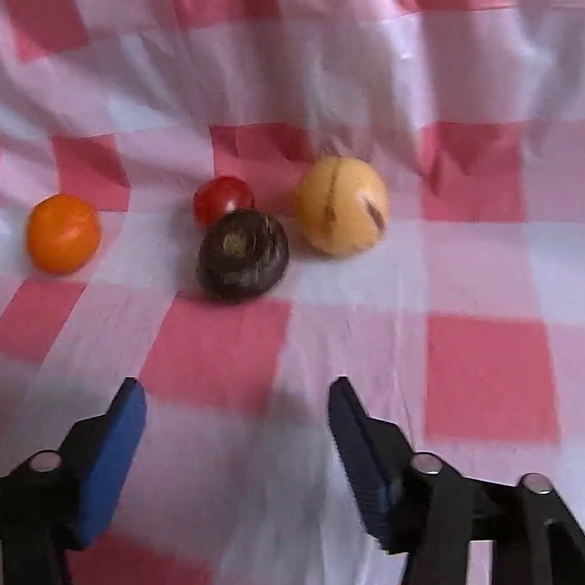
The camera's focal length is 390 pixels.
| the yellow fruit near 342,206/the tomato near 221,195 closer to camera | The yellow fruit |
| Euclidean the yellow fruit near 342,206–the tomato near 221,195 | 6.2 cm |
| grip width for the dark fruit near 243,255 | 3.7 cm |
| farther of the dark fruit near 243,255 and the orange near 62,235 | The orange |
